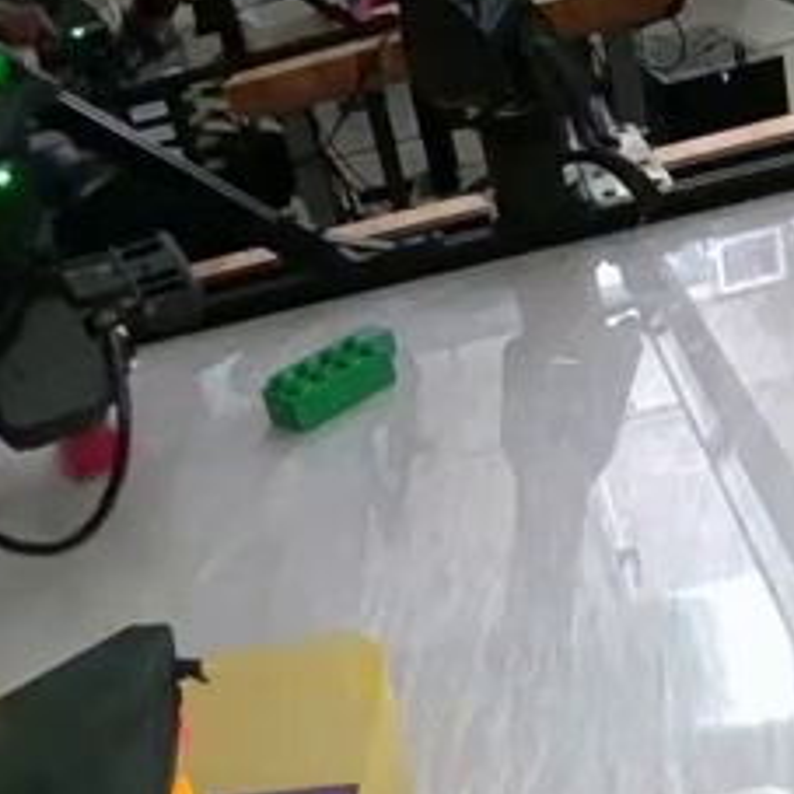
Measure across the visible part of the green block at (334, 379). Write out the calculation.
True size ≈ 7.7 cm
Edge pixels: (269, 414), (396, 347)
Size in the image = √((396 - 269)² + (414 - 347)²) = 144 px
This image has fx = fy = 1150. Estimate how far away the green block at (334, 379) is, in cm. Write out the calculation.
Distance from the camera = focal length × true size / size in the image = 1150 × 7.7 / 144 = 61.5 cm
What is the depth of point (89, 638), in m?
0.477
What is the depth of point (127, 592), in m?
0.501
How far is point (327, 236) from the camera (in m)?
0.789
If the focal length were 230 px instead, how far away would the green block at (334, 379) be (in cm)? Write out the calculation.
Distance from the camera = focal length × true size / size in the image = 230 × 7.7 / 144 = 12.3 cm
